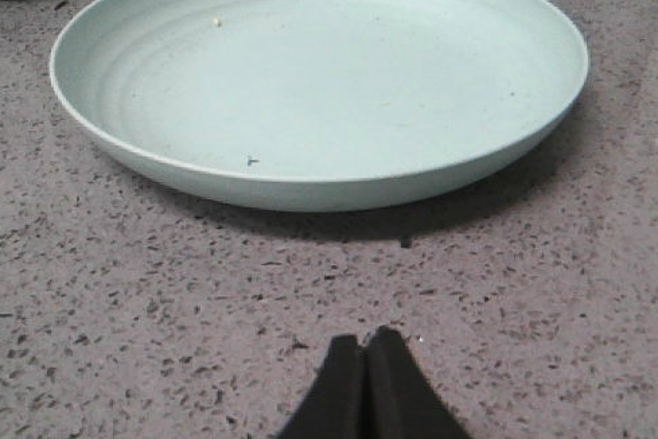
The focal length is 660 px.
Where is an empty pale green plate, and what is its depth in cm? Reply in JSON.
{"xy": [315, 69], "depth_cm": 28.7}
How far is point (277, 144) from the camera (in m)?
0.240
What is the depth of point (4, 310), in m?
0.178
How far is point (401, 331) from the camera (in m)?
0.176
